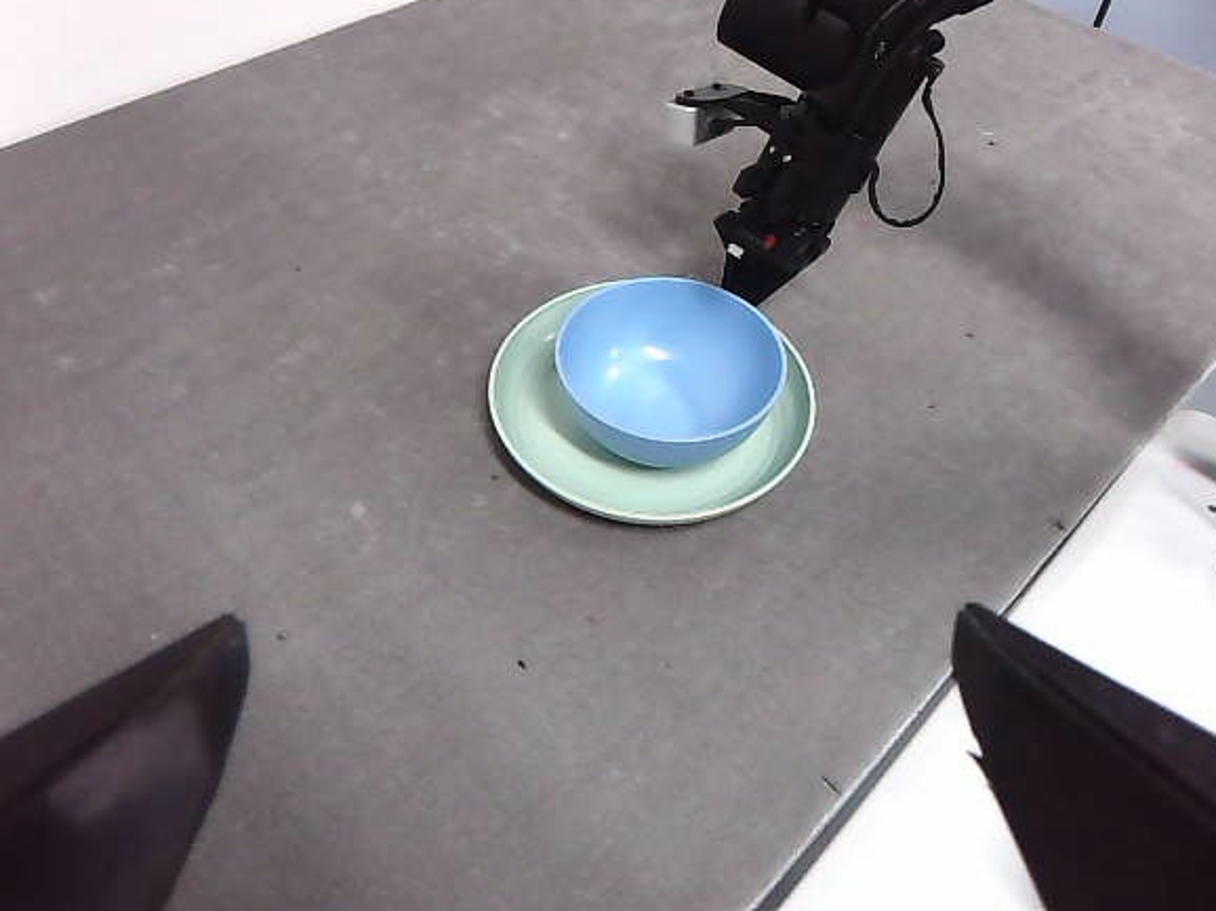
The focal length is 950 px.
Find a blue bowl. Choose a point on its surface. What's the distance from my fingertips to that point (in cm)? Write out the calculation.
Where the fingertips would meet: pixel (612, 636), depth ≈ 12.3 cm
Blue bowl: pixel (670, 365), depth ≈ 61.9 cm
Forward = object depth − fingertip depth = 61.9 − 12.3 = 49.6 cm
Right of the fingertips ≈ 4.1 cm
Down from the fingertips ≈ -5.7 cm
Total distance = √(forward² + right² + down²) = √(49.6² + 4.1² + (-5.7)²) = 50.1 cm
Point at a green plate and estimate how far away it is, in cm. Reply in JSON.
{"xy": [539, 432], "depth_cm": 57.4}
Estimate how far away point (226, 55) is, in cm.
86.8
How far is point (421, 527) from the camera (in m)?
0.536
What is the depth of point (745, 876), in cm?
42.1
